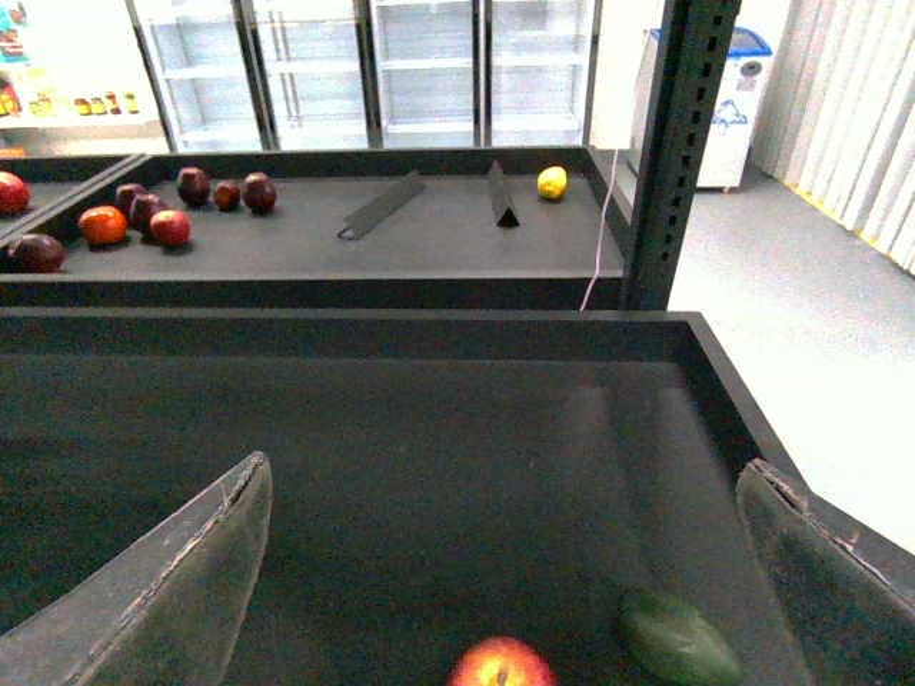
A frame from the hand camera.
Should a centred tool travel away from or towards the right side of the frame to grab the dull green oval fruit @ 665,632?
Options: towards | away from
towards
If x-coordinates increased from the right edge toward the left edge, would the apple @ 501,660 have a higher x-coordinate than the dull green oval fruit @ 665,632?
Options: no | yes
yes
